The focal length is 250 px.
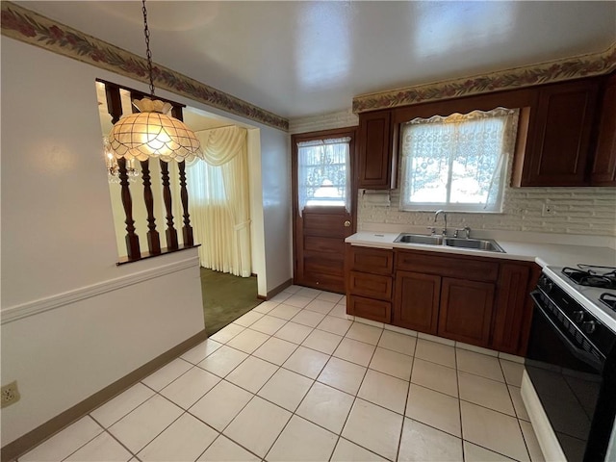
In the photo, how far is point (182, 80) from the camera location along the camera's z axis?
2.07m

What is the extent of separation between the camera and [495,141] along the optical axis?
2381 millimetres

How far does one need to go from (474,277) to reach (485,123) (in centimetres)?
151

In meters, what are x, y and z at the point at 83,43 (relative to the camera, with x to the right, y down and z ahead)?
(-1.37, -1.14, 1.50)

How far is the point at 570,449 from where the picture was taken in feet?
3.59

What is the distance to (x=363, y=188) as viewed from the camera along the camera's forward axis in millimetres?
2797

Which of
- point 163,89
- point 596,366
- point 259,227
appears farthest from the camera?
point 259,227

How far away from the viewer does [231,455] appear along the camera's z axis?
136 cm

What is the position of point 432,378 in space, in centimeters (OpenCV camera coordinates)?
(96, 114, 190)

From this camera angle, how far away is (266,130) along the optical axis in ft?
10.1

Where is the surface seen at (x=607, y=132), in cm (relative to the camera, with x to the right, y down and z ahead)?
(222, -73, 183)

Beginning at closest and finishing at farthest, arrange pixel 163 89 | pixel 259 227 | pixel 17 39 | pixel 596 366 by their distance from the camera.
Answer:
pixel 596 366, pixel 17 39, pixel 163 89, pixel 259 227

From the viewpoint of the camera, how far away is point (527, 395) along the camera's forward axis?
1571 mm

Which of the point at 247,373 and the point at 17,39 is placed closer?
the point at 17,39

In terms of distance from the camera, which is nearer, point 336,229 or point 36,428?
point 36,428

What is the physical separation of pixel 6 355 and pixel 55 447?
23.6 inches

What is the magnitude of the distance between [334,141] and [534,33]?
6.31 ft

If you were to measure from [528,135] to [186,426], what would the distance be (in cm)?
336

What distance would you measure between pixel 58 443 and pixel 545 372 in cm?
280

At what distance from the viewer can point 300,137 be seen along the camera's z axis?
3.39 meters

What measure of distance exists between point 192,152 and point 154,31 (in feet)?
3.11

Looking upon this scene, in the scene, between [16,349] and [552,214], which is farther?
[552,214]

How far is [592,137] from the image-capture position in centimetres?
192
